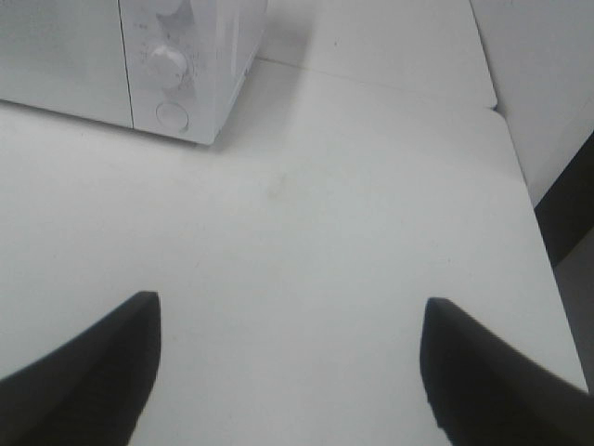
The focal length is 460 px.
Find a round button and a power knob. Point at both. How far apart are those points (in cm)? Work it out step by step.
Round button: pixel (172, 115), depth ~ 50.7 cm
Power knob: pixel (168, 64), depth ~ 44.5 cm
Offset across the image ~ 3.9 cm
Depth offset = 50.7 - 44.5 = 6.2 cm
Straight-line distance = sqrt(offset across the image**2 + depth offset**2) = sqrt(3.9**2 + 6.2**2) = 7.3 cm
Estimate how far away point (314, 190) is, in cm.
51.0
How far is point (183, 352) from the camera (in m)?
0.369
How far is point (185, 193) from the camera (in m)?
0.487
